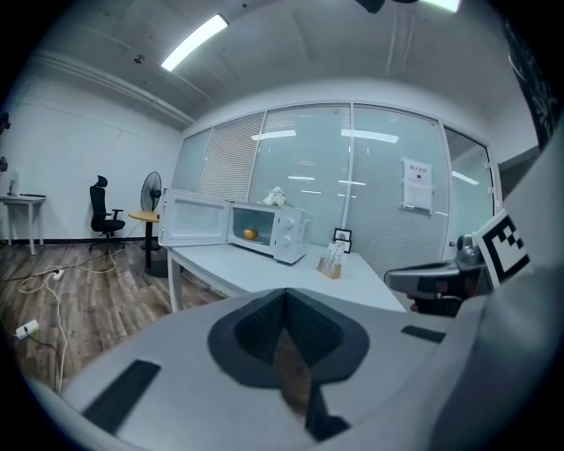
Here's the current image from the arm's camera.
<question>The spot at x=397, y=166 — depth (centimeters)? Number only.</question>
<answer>97.2</answer>
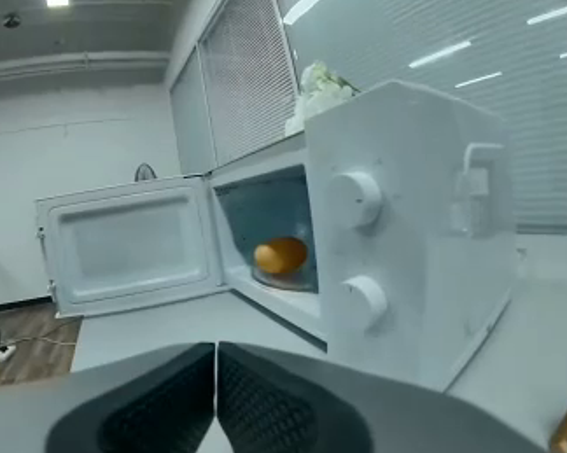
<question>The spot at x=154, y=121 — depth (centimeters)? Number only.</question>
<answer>283.2</answer>
